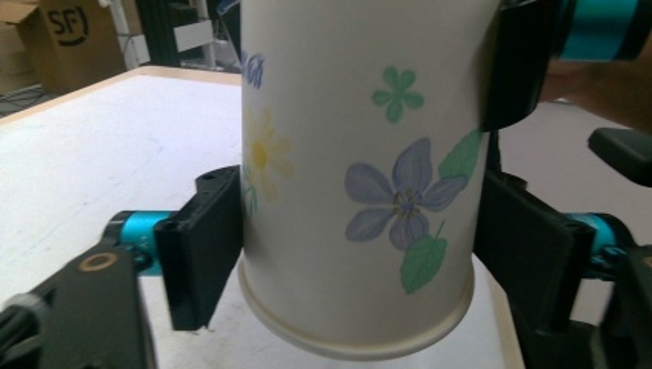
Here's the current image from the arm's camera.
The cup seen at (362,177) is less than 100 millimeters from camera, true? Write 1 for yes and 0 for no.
1
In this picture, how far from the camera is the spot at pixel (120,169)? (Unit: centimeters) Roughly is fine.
It's 31 centimeters away.
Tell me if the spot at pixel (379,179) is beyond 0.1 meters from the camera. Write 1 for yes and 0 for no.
0
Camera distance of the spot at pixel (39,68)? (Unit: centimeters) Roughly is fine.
206 centimeters from the camera.
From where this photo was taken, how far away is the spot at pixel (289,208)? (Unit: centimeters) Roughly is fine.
It's about 8 centimeters away.
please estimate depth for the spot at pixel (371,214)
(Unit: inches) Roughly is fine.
Estimated at 3 inches.
